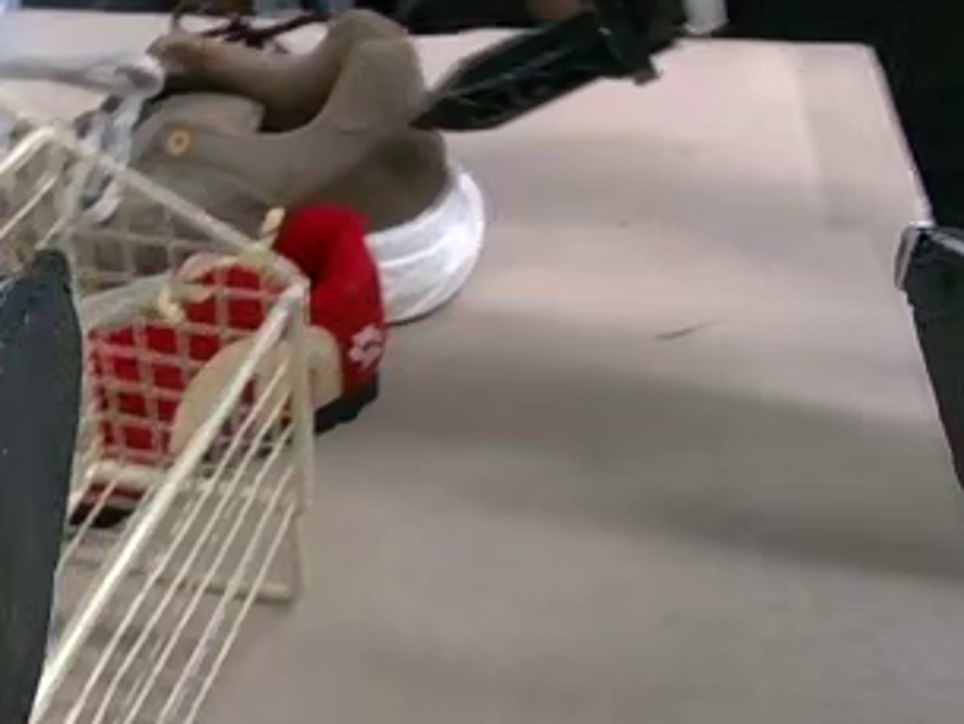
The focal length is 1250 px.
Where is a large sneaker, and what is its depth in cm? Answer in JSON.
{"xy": [263, 128], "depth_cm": 47.7}
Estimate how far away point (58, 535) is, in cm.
9.6
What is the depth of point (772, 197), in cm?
55.8
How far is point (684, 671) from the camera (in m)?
0.33
